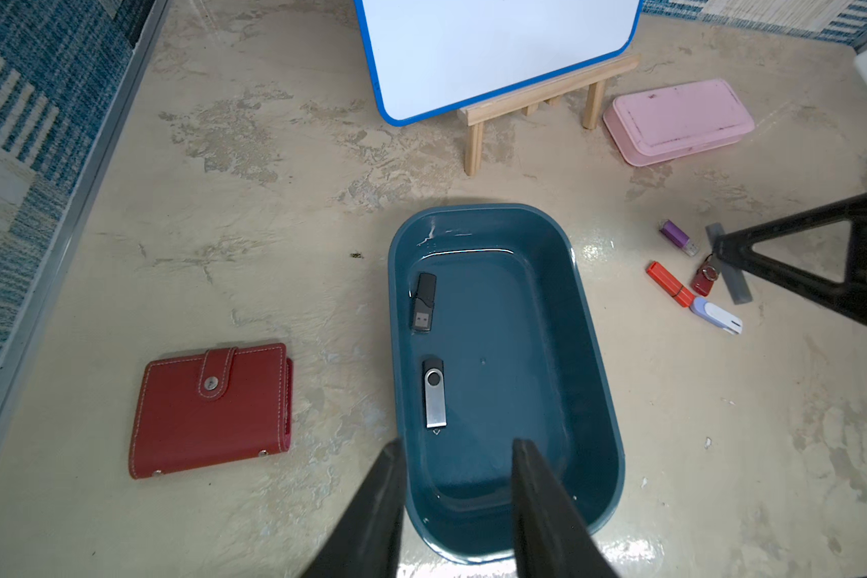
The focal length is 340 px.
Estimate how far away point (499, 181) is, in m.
0.400
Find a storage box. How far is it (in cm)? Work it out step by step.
Pixel: (666, 124)
Endpoints: (670, 87), (687, 154)
Size in pixels = sqrt((687 - 670)^2 + (154 - 87)^2) = 69 px
Physical size: about 9.3 cm
Distance = focal length * physical size / size in pixels = 340 * 9.3 / 69 = 45.8 cm
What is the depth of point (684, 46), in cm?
55.0
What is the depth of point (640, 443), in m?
0.321
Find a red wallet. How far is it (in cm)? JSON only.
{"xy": [215, 398], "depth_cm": 26.2}
